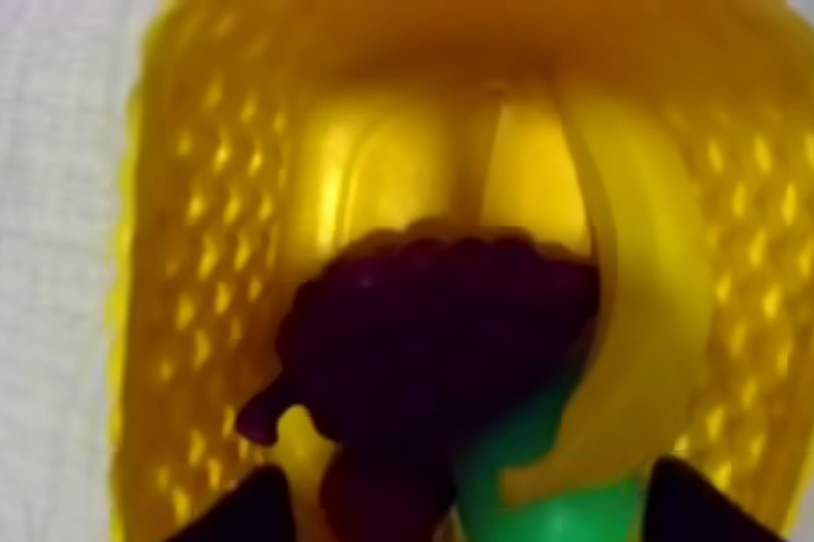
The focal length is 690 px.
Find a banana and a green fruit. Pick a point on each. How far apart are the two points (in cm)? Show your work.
Banana: pixel (622, 424), depth ~ 20.6 cm
Green fruit: pixel (553, 541), depth ~ 20.3 cm
Difference in the image plane ~ 4.1 cm
Depth difference = 20.6 - 20.3 = 0.3 cm
Total distance = sqrt(difference in the image plane**2 + depth difference**2) = sqrt(4.1**2 + 0.3**2) = 4.1 cm
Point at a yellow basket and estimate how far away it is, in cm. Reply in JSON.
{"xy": [251, 60], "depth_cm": 15.8}
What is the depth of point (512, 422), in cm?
20.9
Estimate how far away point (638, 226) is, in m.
0.209
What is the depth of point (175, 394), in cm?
16.7
